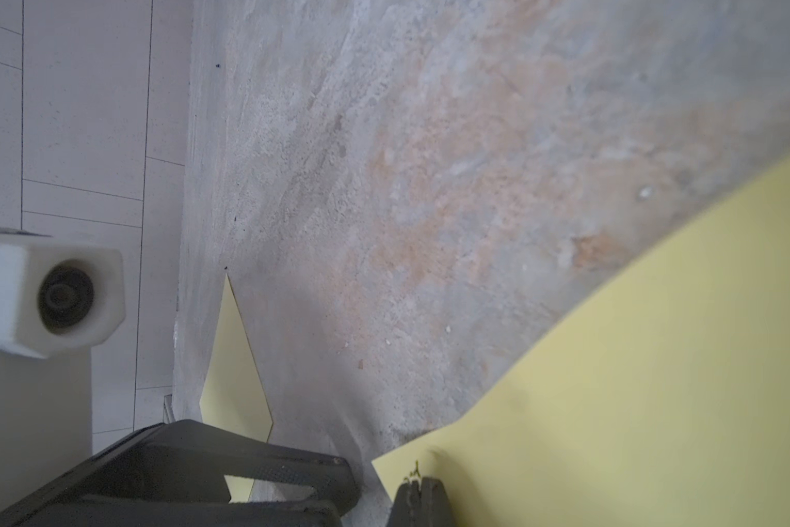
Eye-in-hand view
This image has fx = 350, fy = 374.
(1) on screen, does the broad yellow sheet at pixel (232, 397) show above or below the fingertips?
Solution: In the image, the broad yellow sheet at pixel (232, 397) is above the fingertips.
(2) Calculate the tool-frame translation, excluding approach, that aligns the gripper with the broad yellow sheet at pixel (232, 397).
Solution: Move 14.0 cm to the left and 8.9 cm down.
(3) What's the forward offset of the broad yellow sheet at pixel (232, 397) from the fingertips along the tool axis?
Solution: About 13.7 cm.
